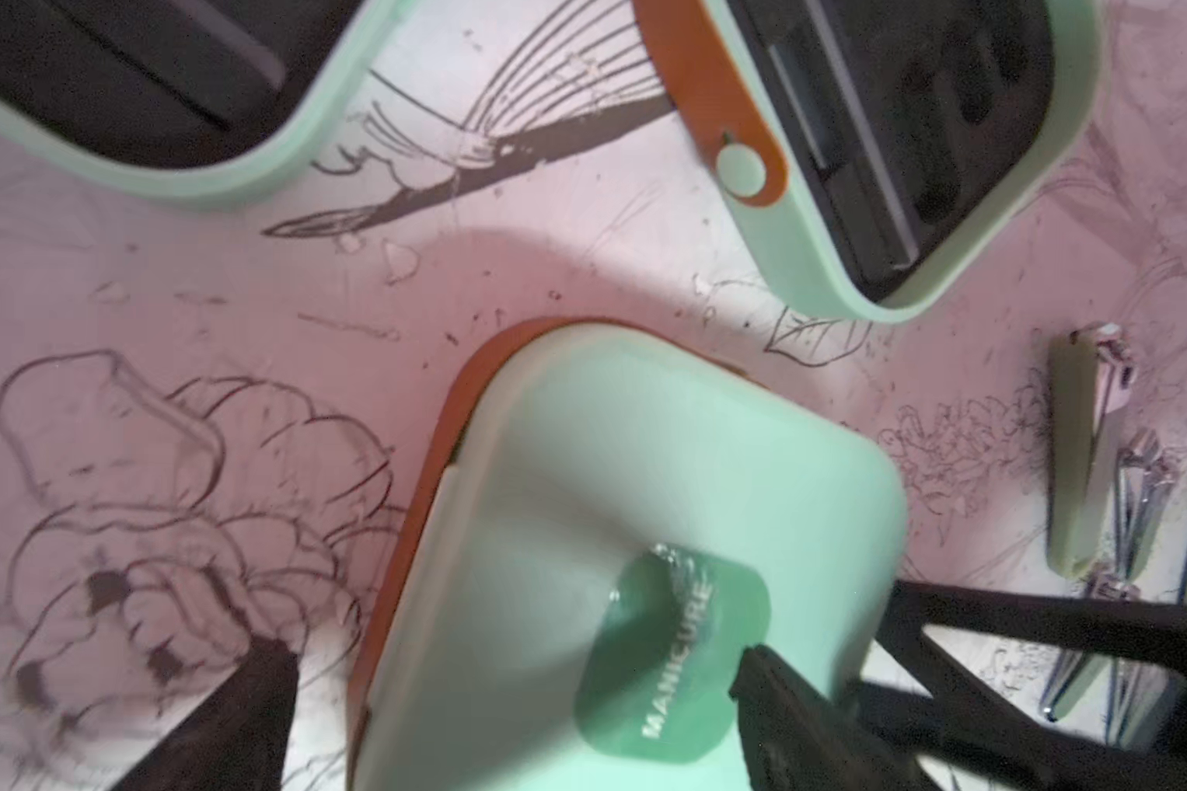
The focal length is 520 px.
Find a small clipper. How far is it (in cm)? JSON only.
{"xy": [1093, 372], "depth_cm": 16.6}
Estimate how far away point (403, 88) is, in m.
0.095
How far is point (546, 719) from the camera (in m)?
0.092
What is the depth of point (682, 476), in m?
0.096
